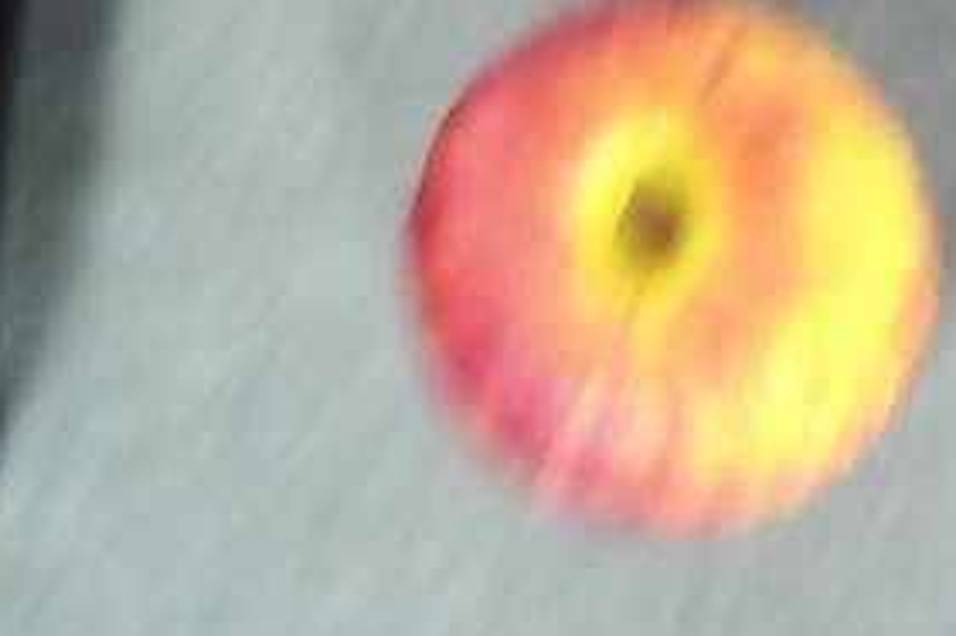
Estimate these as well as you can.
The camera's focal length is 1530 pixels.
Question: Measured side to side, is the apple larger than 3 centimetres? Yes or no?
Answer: Yes

